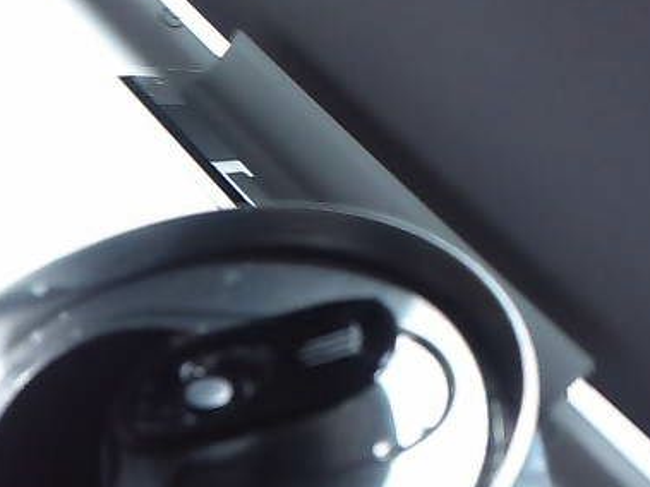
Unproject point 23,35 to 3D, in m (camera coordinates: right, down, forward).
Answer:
(-0.203, -0.141, 0.529)

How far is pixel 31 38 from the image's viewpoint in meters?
0.533

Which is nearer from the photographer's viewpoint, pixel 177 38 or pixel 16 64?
pixel 16 64

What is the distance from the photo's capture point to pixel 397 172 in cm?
57.4

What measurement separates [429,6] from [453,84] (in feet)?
0.191

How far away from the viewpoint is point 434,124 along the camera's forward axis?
549 mm

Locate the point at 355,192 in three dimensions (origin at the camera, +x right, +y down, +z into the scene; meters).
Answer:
(0.022, -0.036, 0.558)

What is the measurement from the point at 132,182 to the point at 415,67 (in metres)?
0.216

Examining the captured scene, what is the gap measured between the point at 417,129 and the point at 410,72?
4.1 cm

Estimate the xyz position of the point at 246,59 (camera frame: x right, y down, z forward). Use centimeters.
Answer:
(-6.1, -14.3, 59.8)

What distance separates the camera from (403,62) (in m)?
0.555

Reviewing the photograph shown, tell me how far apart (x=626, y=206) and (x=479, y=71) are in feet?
0.435

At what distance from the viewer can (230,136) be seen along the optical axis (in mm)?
580

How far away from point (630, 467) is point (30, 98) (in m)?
0.456

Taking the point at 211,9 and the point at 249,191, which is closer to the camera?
the point at 249,191

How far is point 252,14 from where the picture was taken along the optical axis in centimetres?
62.7

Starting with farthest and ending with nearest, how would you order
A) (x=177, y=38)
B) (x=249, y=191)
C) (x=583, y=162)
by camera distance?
(x=177, y=38)
(x=249, y=191)
(x=583, y=162)

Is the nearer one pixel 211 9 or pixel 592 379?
pixel 592 379

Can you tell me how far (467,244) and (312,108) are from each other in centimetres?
15.1

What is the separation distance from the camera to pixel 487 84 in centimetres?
52.0

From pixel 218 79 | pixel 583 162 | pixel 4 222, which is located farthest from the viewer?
pixel 218 79

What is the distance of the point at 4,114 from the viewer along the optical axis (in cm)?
45.2

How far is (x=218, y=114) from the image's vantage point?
0.596 m
